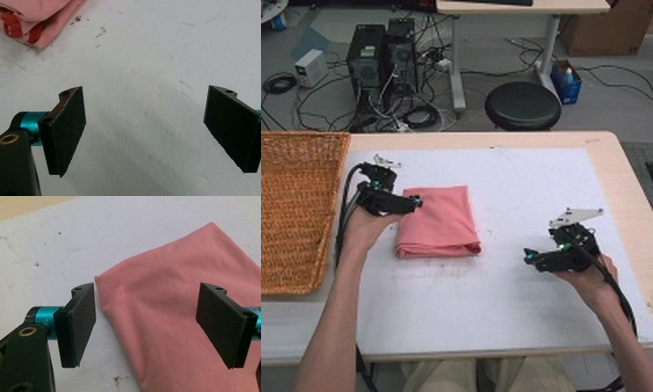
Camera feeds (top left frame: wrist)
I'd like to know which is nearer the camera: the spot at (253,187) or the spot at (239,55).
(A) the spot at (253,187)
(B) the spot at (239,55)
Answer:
(A)
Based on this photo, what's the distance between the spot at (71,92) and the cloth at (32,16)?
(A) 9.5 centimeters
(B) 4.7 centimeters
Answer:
(A)
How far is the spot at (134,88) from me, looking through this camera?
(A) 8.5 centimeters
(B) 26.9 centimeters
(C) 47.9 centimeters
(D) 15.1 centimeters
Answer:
(D)
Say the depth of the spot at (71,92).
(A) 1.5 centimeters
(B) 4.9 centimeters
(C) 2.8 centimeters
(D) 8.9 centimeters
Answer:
(D)
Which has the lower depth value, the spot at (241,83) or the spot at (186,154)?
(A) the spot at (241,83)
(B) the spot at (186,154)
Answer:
(B)
